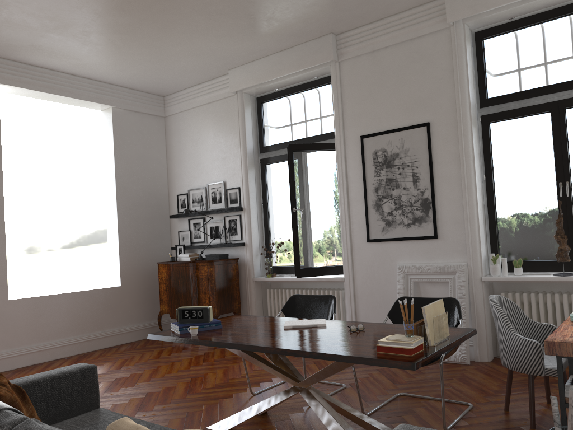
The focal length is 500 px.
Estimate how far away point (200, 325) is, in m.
3.982
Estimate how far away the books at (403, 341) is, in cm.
281.5
